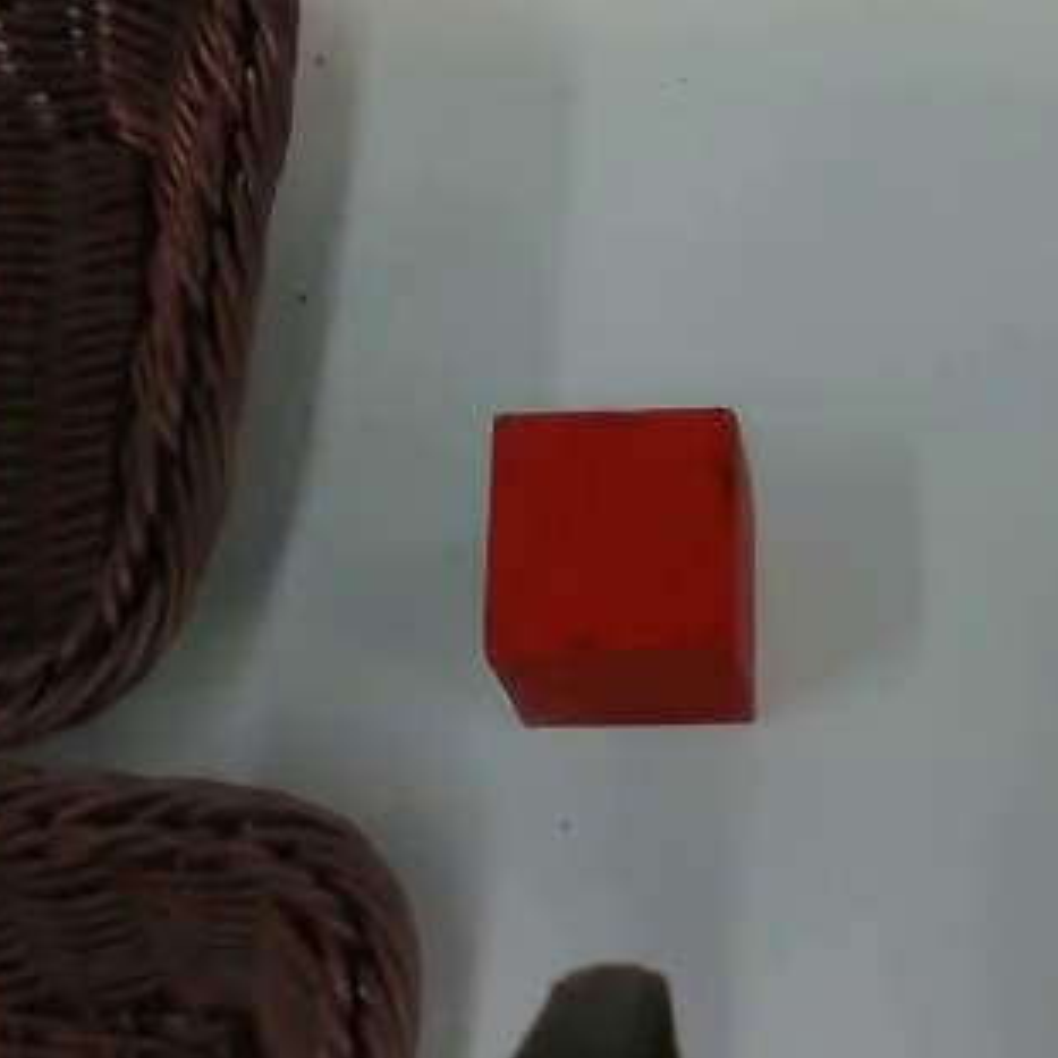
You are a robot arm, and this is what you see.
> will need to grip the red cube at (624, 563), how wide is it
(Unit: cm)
Roughly 5.0 centimeters
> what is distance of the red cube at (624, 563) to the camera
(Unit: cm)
Roughly 39.0 centimeters
